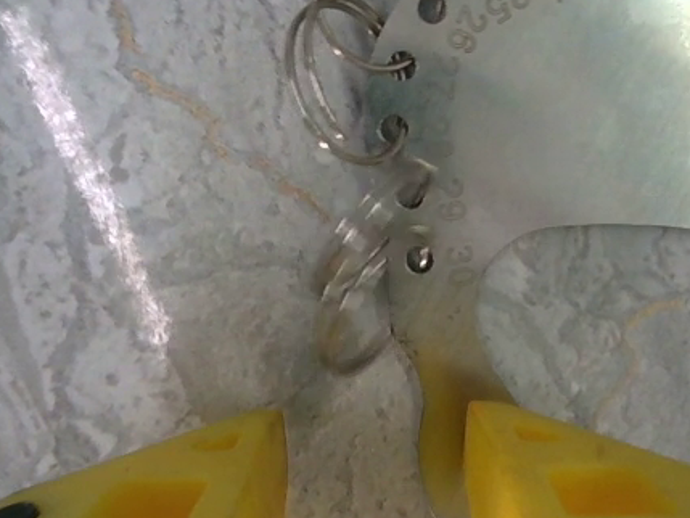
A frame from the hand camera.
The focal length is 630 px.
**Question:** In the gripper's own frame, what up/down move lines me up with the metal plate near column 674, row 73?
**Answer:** 4.9 cm up

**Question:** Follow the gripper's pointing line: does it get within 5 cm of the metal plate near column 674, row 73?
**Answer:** no

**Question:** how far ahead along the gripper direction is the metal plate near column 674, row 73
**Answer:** 2.5 cm

